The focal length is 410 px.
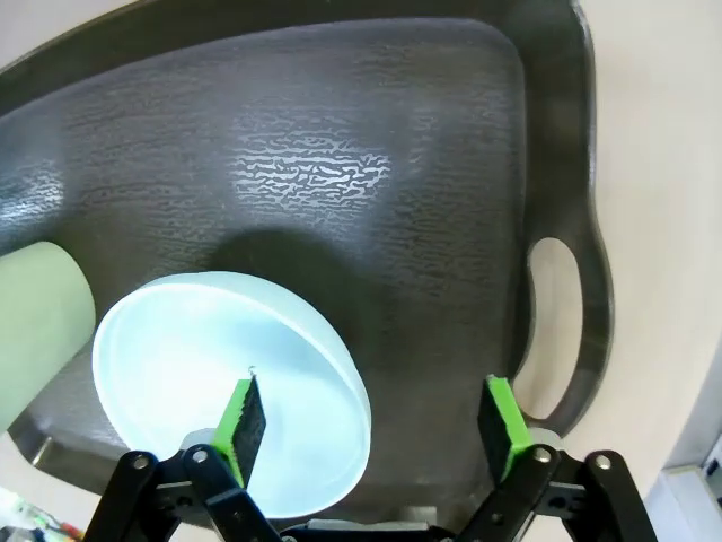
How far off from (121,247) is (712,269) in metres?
0.296

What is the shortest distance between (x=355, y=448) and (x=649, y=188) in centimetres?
16.3

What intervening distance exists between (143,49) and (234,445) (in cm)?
15.5

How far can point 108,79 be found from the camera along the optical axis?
14.2 cm

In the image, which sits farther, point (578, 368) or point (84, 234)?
point (84, 234)

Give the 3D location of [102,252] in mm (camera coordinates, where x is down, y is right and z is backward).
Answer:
(-14, -133, -176)

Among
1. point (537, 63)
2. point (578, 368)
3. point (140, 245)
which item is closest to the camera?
point (537, 63)

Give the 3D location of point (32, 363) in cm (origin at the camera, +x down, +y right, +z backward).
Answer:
(3.8, -15.2, -14.0)

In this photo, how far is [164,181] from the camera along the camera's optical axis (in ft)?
0.522

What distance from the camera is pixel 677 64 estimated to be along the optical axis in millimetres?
123

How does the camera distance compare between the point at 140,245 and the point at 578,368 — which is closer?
the point at 578,368

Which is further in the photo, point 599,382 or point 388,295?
point 388,295

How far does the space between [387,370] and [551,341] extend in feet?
0.248

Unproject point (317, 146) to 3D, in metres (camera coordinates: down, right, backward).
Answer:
(-0.050, -0.019, -0.149)

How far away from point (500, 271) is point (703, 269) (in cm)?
11.4

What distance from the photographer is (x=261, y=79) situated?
0.461ft

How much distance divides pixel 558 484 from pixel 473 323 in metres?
0.092

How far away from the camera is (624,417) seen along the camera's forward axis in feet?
0.634

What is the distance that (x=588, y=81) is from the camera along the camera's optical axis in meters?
0.111

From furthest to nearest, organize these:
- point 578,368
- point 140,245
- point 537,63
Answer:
1. point 140,245
2. point 578,368
3. point 537,63

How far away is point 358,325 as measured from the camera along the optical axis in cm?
17.9

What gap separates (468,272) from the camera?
0.165 m

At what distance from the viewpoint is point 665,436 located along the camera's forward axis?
198 mm
